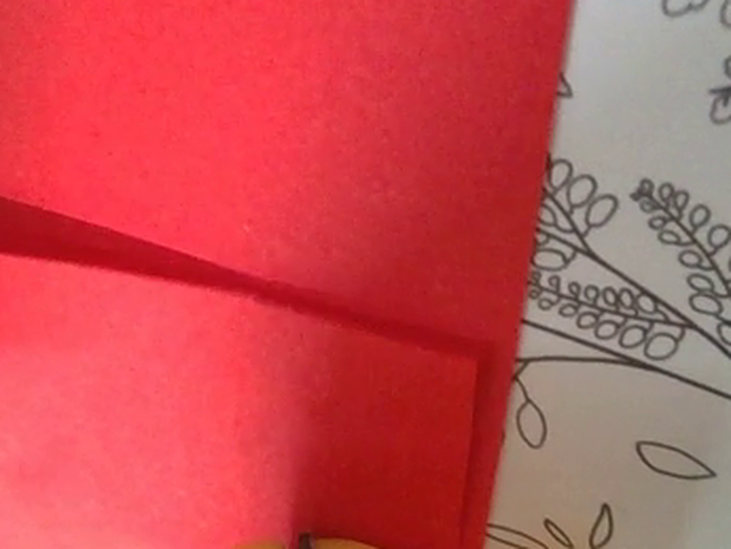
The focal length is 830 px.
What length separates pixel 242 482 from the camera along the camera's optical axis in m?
0.093

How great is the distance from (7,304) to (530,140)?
63mm

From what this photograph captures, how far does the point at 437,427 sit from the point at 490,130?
0.030 metres

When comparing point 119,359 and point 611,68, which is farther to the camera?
point 119,359

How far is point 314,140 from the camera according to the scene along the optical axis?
0.077 metres

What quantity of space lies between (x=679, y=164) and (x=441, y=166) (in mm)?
19

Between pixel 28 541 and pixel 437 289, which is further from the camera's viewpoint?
pixel 28 541

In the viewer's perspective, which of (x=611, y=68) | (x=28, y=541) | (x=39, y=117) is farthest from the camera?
(x=28, y=541)

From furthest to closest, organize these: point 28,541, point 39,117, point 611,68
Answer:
point 28,541, point 39,117, point 611,68

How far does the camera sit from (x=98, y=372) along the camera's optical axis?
94 mm

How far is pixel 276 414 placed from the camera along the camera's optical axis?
88 millimetres

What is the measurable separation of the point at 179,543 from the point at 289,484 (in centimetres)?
2.0

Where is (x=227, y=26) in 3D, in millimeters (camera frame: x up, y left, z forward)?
(23, 13, 76)

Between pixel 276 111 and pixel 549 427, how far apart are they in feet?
0.129

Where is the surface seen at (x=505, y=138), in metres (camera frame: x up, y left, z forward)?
(0.012, -0.012, 0.072)

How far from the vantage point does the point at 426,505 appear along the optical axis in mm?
86

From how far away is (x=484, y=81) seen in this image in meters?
0.070

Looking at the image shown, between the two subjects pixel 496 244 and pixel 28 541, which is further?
pixel 28 541

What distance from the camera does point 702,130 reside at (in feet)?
0.217

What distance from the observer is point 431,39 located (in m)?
0.071

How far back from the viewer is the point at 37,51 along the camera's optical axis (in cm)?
8.4

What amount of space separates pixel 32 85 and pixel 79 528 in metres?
0.057

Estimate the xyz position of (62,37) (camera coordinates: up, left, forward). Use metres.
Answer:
(0.025, 0.031, 0.082)
